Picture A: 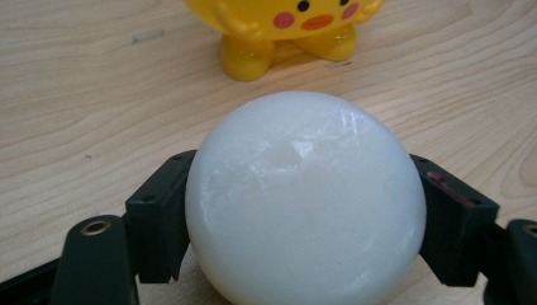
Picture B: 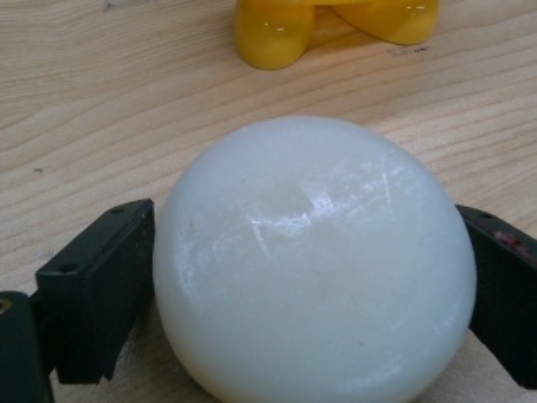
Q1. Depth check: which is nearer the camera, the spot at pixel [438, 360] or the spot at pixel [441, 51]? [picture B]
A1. the spot at pixel [438, 360]

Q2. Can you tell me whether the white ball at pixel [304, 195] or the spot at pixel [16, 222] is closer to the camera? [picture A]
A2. the white ball at pixel [304, 195]

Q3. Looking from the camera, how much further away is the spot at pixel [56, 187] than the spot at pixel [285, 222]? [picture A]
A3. approx. 5.4 centimetres

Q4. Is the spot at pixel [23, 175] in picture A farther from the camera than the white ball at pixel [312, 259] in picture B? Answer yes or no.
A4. yes

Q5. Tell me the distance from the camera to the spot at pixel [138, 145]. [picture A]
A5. approx. 13.5 centimetres

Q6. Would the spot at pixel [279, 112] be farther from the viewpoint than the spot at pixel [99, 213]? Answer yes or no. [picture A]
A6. no

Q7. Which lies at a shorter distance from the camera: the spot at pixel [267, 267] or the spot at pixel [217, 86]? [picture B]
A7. the spot at pixel [267, 267]

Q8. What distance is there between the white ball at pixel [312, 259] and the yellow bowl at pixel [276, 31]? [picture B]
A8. approx. 10.2 centimetres

